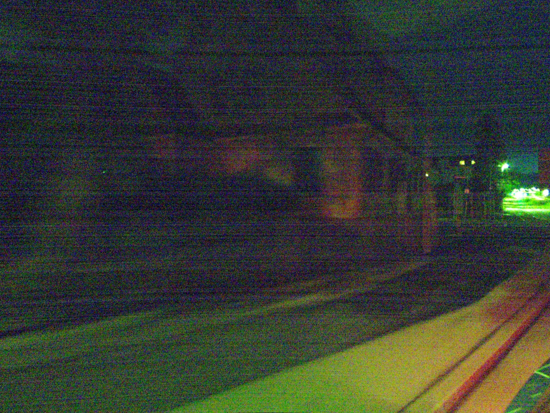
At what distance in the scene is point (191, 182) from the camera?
11988mm

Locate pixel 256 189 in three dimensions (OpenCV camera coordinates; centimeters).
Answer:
(-62, -55, 1158)

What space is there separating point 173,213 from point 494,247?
34.7ft

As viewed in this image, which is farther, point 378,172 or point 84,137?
point 378,172

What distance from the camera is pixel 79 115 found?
565 centimetres

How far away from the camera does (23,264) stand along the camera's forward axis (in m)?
5.36

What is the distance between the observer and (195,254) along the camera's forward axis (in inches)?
264

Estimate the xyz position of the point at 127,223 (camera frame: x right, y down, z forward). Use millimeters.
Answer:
(-4967, 548, 11444)

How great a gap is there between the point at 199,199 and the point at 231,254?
5010 millimetres

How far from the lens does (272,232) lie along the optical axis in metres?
10.0

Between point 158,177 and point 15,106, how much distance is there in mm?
6074

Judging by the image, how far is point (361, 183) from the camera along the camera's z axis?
1229cm

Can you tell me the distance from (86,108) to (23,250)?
8.83 ft

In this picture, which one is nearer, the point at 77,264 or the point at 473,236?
the point at 77,264

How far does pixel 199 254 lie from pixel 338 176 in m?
7.31

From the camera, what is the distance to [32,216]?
3590 millimetres

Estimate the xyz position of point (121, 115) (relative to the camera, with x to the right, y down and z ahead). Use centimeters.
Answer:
(-320, -183, 709)

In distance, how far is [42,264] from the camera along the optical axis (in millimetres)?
5331

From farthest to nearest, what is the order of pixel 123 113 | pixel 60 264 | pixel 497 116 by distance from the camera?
1. pixel 497 116
2. pixel 123 113
3. pixel 60 264

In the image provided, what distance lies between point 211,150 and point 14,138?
924cm

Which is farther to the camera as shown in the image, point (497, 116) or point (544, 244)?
point (497, 116)

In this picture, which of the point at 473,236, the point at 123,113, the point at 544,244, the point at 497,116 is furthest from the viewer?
the point at 497,116

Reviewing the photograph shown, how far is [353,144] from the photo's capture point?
12315 millimetres
